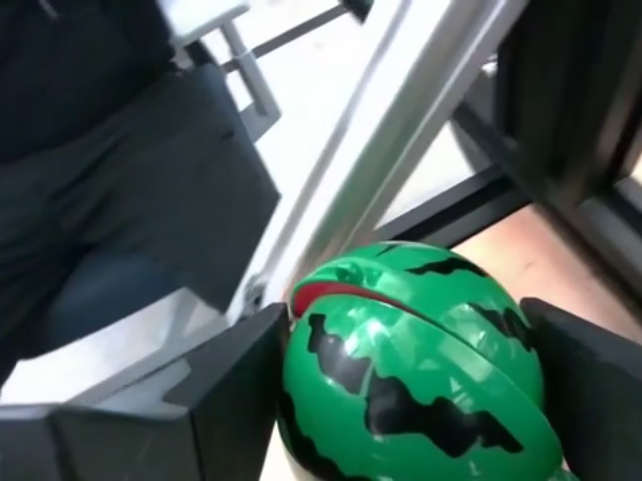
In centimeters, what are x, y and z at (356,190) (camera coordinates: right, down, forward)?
(1.2, -1.6, 13.9)

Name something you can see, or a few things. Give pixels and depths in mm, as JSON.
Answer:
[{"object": "ball", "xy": [332, 361], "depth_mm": 73}, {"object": "green striped watermelon toy", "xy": [412, 361], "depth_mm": 68}]

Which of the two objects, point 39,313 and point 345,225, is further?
point 39,313

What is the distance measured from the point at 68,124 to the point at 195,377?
51.1 centimetres

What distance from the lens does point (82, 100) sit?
48.8 cm

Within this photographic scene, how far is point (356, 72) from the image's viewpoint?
121 mm

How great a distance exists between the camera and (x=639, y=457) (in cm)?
6.1

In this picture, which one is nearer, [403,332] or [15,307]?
[403,332]

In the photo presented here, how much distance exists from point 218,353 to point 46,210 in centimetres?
50.1

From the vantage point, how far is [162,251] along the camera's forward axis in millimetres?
539

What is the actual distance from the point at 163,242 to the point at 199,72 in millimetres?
217

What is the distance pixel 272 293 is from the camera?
0.511ft

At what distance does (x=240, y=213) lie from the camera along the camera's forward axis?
539mm

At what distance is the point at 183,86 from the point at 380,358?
1.781ft

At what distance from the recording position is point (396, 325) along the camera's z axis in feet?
0.234

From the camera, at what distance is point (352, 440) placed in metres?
0.069

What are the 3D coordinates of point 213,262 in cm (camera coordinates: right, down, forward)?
(-12.7, 2.7, 53.3)
